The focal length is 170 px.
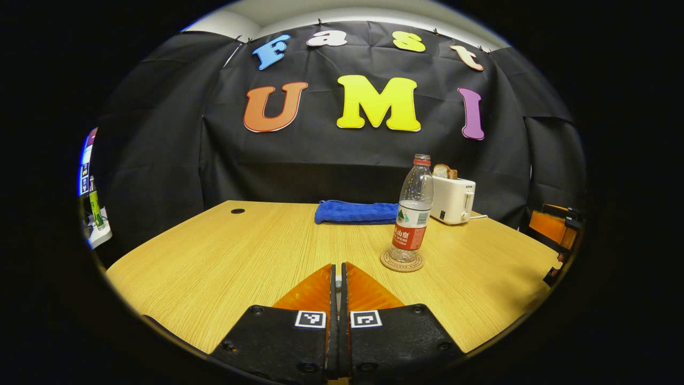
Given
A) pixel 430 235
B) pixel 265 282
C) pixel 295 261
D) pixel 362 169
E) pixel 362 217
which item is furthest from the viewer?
pixel 362 169

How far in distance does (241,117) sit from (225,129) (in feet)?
0.34

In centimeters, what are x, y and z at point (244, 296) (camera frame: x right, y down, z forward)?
(-13.0, 15.6, 16.8)

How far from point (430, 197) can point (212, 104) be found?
103.2 cm

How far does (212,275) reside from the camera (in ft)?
0.63

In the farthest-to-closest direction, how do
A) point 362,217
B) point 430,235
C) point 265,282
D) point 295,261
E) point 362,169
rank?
point 362,169 > point 362,217 > point 430,235 > point 295,261 > point 265,282

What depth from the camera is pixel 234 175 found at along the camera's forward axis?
681 mm

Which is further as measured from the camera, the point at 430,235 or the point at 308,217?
the point at 308,217

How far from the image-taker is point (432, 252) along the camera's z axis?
1.022ft

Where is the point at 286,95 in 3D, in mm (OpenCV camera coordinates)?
(-237, -511, 616)

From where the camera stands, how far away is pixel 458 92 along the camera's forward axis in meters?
0.49

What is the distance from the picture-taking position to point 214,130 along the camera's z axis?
61.3 centimetres

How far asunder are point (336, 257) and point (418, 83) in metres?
0.81

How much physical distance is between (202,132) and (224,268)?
0.80 meters

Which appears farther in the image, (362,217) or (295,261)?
(362,217)

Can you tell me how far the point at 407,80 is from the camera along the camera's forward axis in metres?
0.54

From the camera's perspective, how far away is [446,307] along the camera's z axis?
14.9 centimetres

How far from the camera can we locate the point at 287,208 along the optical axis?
60.1 cm

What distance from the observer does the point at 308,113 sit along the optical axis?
61.7 cm

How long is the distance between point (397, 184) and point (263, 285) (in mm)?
591

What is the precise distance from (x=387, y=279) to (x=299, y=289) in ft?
0.60

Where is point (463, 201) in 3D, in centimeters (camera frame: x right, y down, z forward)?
(37.3, 1.7, 41.9)
